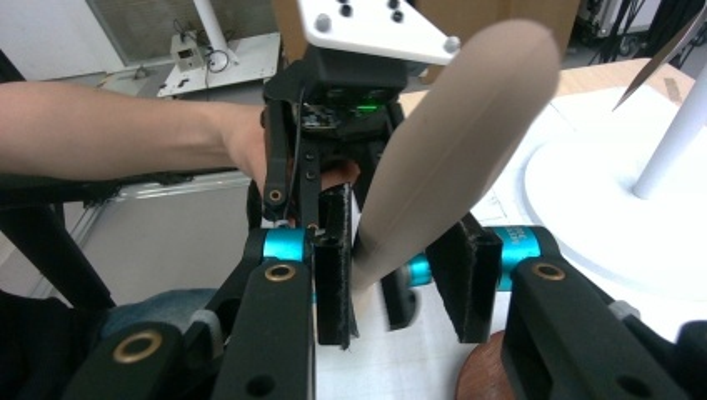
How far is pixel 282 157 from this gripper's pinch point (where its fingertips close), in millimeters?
72

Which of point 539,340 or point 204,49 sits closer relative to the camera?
point 539,340

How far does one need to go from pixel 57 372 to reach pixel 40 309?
0.311ft

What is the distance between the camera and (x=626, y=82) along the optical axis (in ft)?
1.672

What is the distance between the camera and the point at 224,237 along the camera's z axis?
1.302 meters

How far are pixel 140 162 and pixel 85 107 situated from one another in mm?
59

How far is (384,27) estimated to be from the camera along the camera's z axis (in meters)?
0.149

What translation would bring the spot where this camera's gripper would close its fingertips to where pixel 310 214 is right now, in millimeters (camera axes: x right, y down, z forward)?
(-28, 0, 51)

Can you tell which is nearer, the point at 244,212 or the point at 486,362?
the point at 486,362

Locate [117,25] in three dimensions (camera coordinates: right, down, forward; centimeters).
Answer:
(-163.7, -120.6, 249.7)

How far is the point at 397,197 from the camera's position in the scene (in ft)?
0.229

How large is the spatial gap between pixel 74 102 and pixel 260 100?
5.974ft

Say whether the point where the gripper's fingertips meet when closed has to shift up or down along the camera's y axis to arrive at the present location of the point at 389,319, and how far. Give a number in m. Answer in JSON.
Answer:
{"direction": "down", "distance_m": 0.049}

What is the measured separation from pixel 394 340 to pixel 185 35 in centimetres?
270.1

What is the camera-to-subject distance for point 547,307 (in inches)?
2.25

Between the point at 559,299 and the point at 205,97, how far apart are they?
2.378m

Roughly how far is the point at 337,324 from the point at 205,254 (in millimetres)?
1294

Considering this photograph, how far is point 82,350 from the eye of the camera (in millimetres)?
355

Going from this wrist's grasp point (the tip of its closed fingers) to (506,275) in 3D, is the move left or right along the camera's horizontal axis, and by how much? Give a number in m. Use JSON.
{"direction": "right", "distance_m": 0.024}

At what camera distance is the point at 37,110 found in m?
0.294

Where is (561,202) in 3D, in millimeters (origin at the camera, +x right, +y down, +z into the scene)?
(197, 3, 342)

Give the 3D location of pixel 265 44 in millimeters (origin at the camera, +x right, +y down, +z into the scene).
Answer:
(-592, -1053, 2451)

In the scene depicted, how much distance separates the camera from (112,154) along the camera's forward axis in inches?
12.00

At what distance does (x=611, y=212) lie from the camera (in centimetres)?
32.6

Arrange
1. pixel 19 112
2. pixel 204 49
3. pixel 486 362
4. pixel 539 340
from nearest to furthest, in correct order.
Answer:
pixel 539 340 → pixel 486 362 → pixel 19 112 → pixel 204 49

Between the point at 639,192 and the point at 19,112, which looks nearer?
the point at 19,112

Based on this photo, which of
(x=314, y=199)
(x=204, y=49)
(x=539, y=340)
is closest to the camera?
(x=539, y=340)
